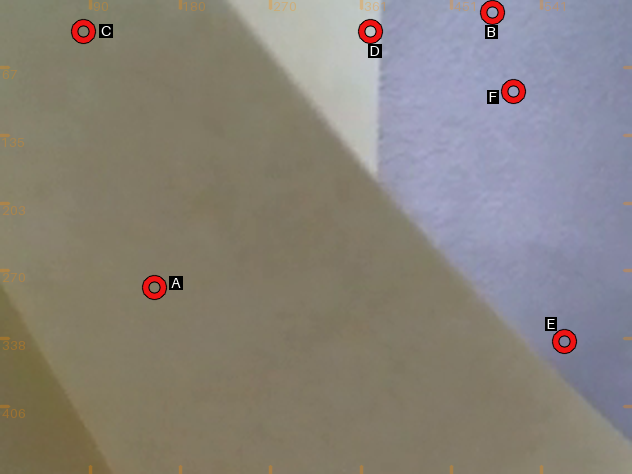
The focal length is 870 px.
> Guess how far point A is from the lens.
roughly 8 cm
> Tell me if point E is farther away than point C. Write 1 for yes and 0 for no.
1
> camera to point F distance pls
roughly 13 cm
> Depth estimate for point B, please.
roughly 12 cm
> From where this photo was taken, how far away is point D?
roughly 11 cm
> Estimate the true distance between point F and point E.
roughly 6 cm
